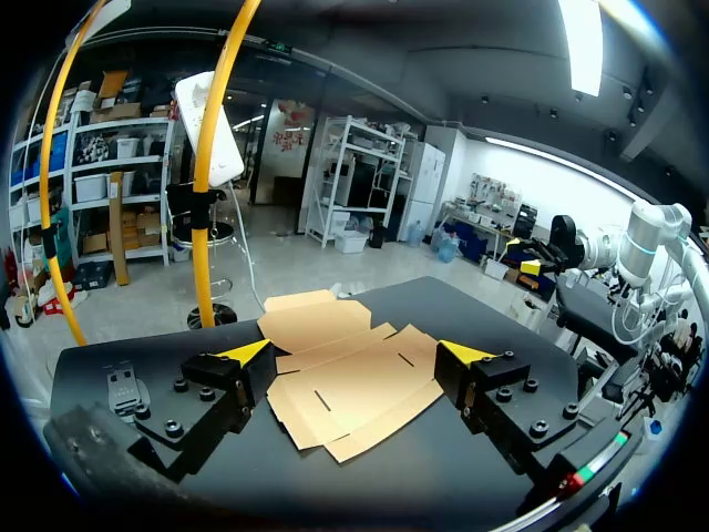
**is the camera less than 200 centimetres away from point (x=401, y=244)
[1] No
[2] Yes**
1

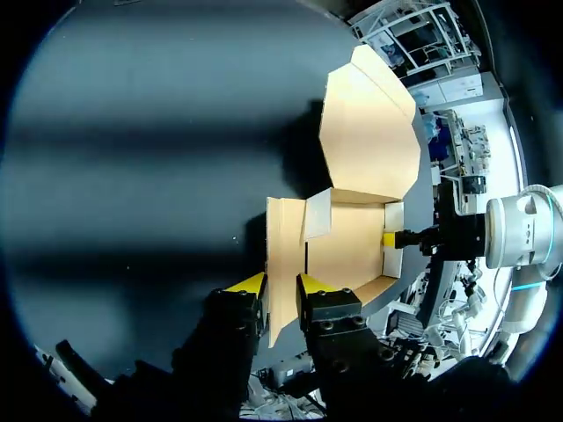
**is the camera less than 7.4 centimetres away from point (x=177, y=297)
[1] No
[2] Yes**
1

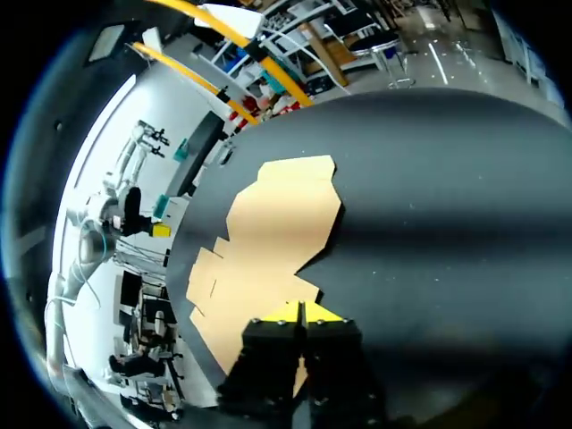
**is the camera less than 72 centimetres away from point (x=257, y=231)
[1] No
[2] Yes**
2

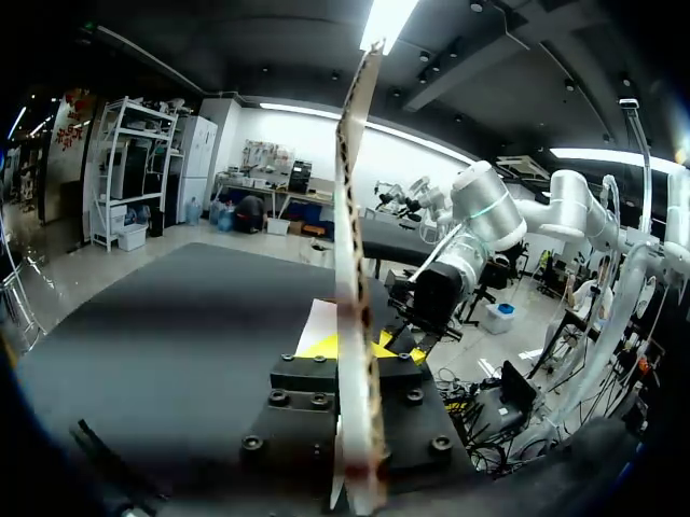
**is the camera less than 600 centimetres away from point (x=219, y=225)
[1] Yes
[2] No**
1

